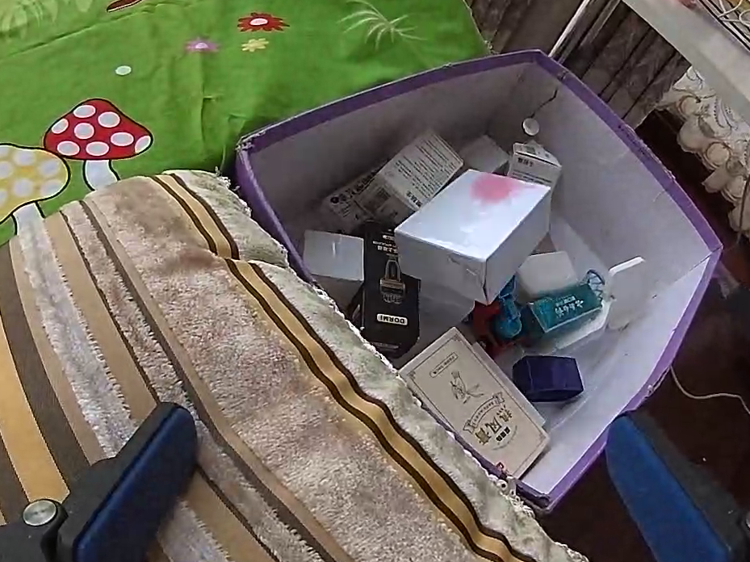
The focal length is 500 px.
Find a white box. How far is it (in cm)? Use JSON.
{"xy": [469, 241], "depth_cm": 29.1}
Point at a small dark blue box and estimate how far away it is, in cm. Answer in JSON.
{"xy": [545, 379], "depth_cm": 34.4}
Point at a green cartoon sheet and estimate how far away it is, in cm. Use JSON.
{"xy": [34, 7], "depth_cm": 26.0}
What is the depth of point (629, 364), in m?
0.325
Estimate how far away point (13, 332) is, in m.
0.105
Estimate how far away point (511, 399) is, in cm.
29.1
